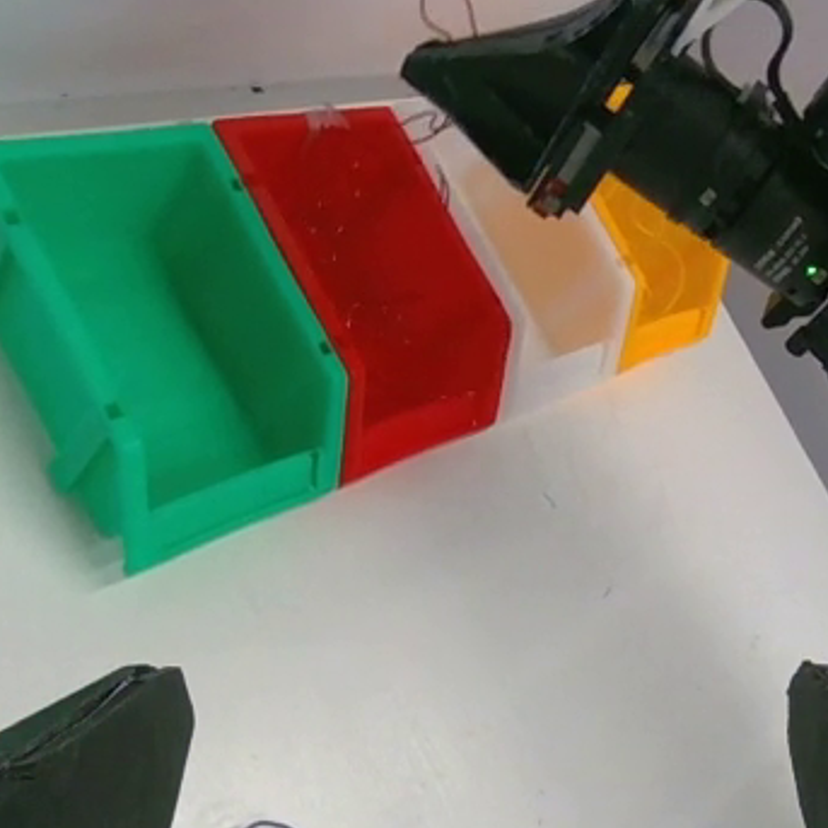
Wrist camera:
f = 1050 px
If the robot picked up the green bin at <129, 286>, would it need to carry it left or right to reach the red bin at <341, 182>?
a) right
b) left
a) right
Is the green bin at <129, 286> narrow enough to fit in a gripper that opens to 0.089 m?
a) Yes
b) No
b) No
